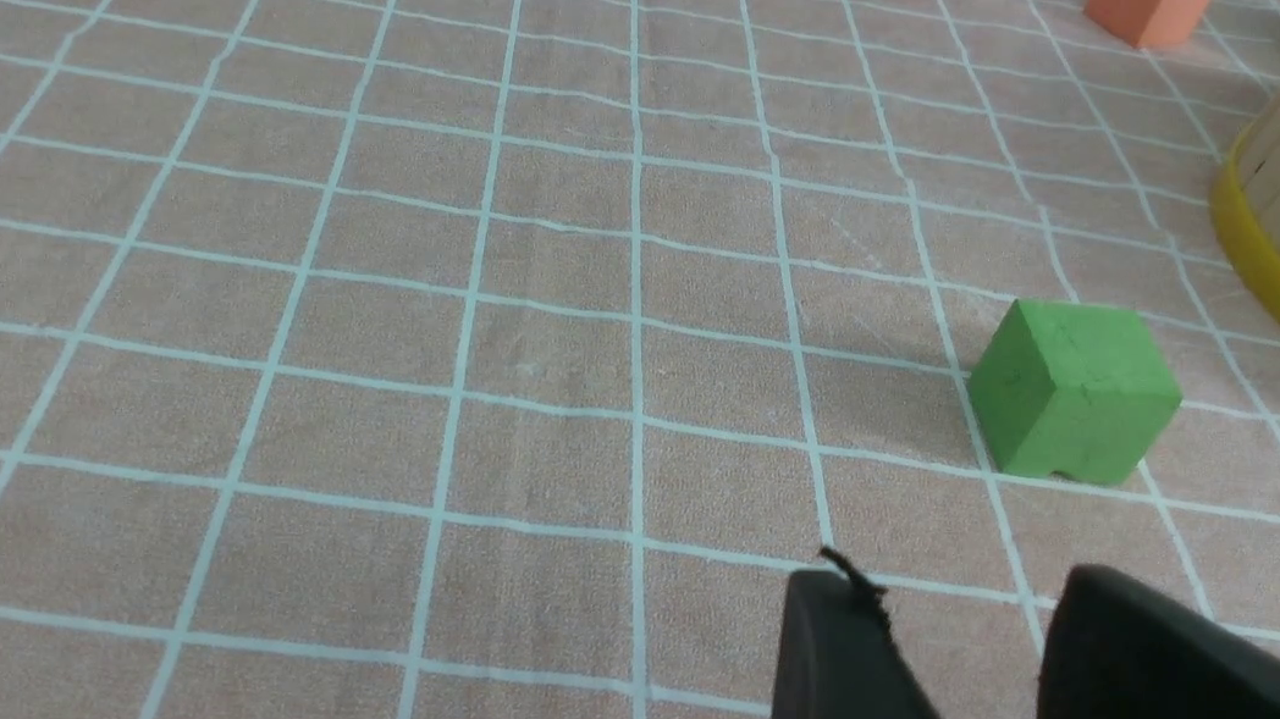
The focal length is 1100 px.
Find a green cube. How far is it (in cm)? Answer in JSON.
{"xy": [1072, 390], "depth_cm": 29.1}
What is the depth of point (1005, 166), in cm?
44.5
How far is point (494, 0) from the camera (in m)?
0.487
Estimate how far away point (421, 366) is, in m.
0.317
